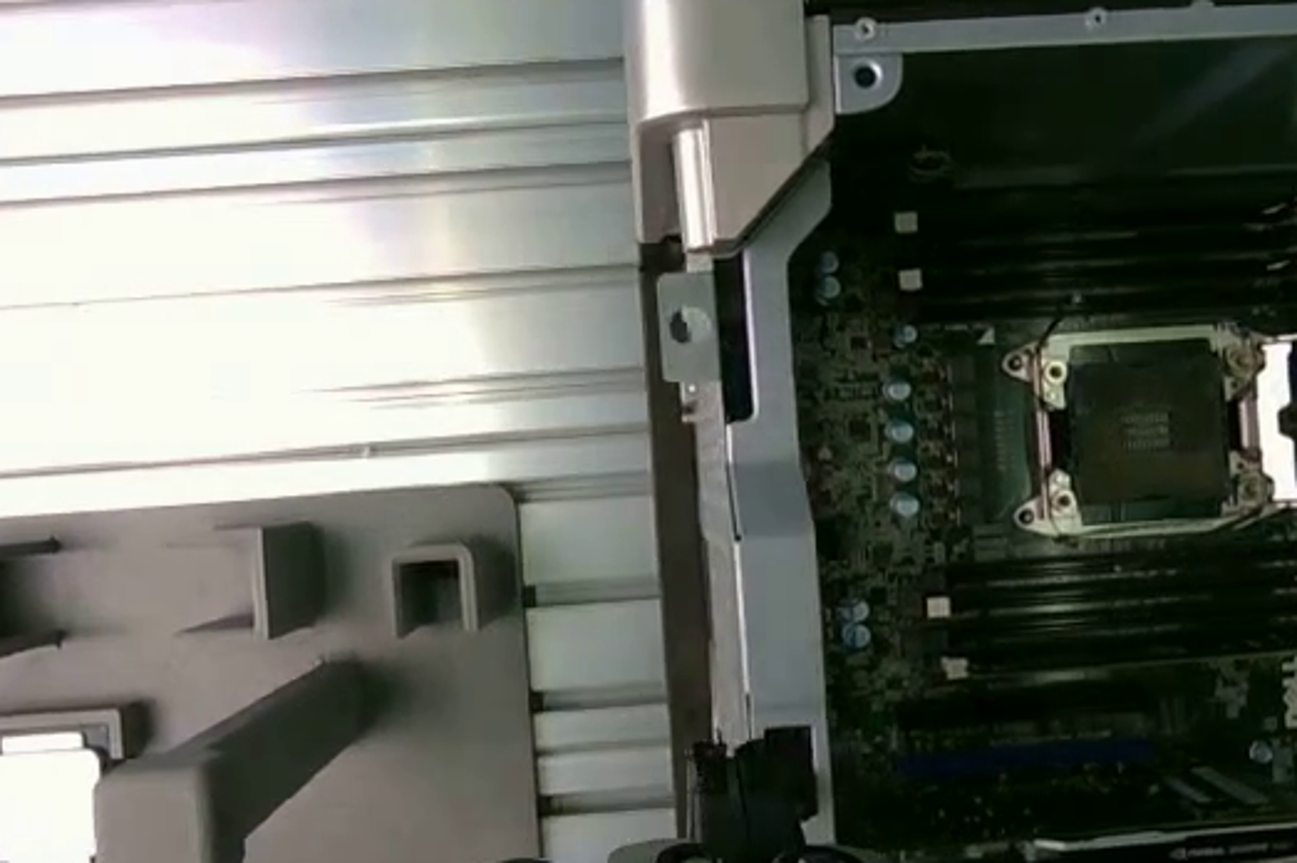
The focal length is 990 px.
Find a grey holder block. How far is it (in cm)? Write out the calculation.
Pixel: (281, 601)
Opposite edges: (254, 529), (254, 631)
Size in the image = 631 - 529 = 102 px
True size ≈ 3.4 cm
Depth = focal length · true size / size in the image = 990 · 3.4 / 102 = 33.0 cm
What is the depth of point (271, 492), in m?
0.367
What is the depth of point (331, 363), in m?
0.369
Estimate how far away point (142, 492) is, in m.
0.366
